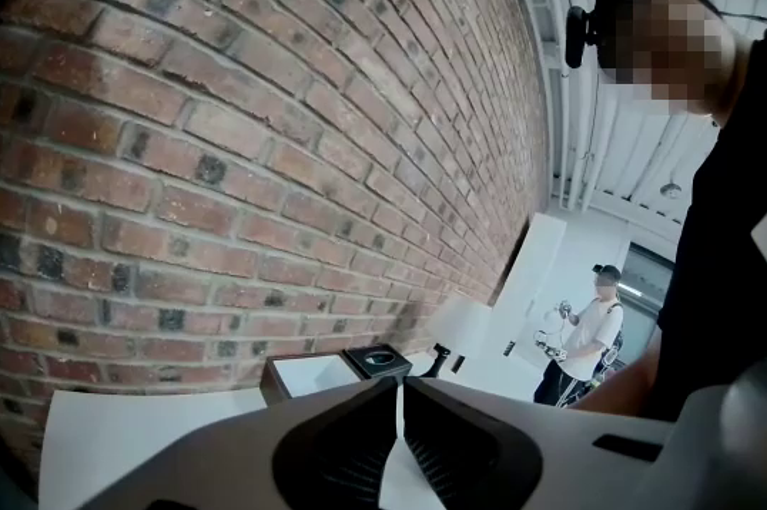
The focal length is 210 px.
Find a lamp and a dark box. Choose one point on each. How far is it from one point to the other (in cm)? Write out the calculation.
Lamp: at (458, 325), depth ≈ 64.7 cm
Dark box: at (378, 359), depth ≈ 60.3 cm
Difference across the image ≈ 26.4 cm
Depth difference = 64.7 − 60.3 = 4.4 cm
Total distance = √(difference across the image² + depth difference²) = √(26.4² + 4.4²) = 26.8 cm
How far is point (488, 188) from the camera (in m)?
0.873
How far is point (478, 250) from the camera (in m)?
1.063
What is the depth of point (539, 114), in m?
1.094
